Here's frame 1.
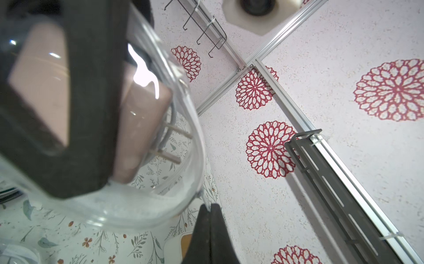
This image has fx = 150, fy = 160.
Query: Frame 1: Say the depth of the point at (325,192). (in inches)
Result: 14.8
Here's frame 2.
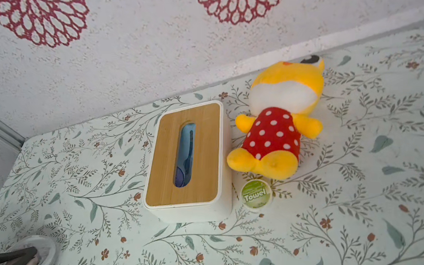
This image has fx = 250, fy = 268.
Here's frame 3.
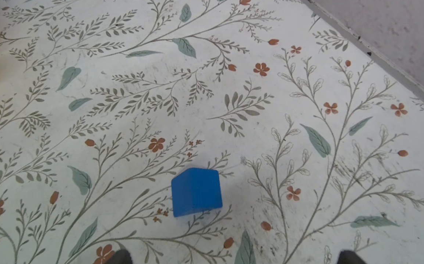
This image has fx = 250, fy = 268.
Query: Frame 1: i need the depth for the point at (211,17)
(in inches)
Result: 20.7
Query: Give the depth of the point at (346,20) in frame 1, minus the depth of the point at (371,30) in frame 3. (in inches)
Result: 9.0
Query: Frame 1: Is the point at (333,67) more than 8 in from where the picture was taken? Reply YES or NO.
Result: YES
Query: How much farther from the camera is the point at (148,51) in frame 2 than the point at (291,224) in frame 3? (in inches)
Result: 13.8
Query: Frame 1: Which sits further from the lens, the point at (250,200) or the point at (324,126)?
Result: point at (250,200)
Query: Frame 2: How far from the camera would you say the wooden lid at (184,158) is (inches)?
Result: 15.5
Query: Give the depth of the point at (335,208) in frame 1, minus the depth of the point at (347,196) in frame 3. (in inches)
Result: 6.7
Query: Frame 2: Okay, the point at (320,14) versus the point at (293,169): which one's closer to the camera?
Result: point at (293,169)
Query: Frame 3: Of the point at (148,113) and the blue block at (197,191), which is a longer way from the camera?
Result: point at (148,113)
